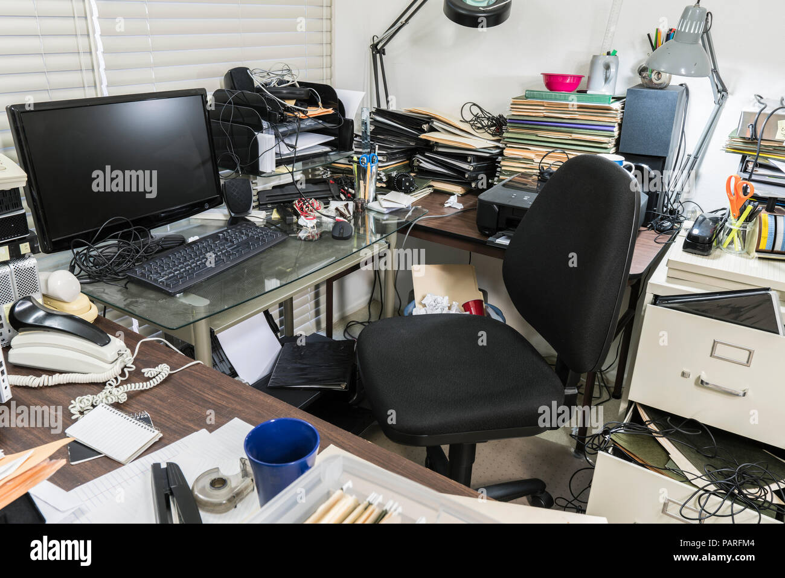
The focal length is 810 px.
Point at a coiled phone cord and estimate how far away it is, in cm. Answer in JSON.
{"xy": [105, 378], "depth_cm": 149.5}
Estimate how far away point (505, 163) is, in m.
2.58
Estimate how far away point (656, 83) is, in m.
2.36
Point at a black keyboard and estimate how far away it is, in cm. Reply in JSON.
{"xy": [204, 258], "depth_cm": 190.9}
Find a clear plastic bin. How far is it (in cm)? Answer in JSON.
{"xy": [362, 486], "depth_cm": 108.8}
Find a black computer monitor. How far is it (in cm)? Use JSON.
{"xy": [115, 162], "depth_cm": 186.2}
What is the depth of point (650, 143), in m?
2.38
